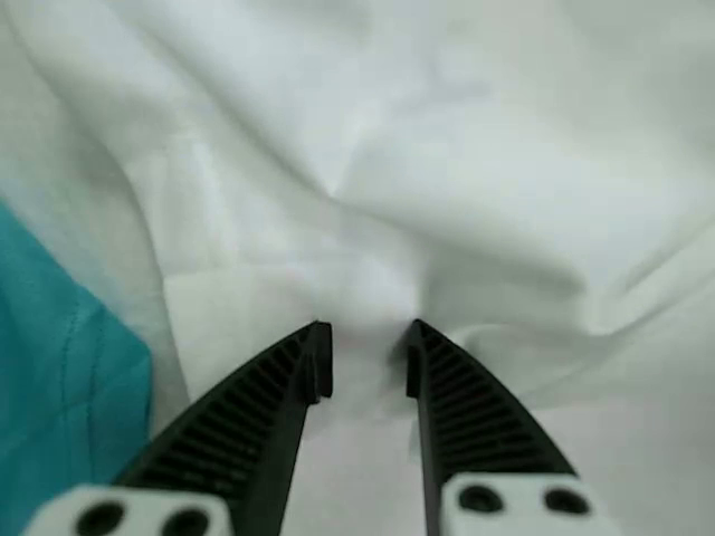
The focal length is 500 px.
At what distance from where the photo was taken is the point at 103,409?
13.4 centimetres

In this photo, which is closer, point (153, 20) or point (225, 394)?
point (225, 394)

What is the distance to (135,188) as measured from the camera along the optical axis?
0.411ft

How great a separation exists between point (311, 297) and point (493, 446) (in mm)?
60

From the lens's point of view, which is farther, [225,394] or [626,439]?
[626,439]

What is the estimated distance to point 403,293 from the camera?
0.13m

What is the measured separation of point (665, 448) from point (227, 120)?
5.28 inches

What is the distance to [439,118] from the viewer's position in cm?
11.7

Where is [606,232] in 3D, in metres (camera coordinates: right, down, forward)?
(0.058, -0.008, 0.118)

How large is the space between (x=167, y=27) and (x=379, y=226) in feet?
0.22

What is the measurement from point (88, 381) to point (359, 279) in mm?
76

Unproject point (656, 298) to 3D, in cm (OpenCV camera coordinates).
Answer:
(7.1, 0.8, 12.1)

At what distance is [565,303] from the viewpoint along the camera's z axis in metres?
0.12

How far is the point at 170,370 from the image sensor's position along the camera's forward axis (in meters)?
0.14

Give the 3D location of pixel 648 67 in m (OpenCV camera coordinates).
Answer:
(0.064, -0.044, 0.110)

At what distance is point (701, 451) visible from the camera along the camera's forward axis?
0.407 feet

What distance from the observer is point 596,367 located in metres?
0.13

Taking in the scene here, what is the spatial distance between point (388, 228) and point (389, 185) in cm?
1.1

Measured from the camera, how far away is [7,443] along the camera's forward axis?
0.14 meters

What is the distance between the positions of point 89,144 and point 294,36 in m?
0.06

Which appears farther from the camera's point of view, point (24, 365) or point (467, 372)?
point (24, 365)
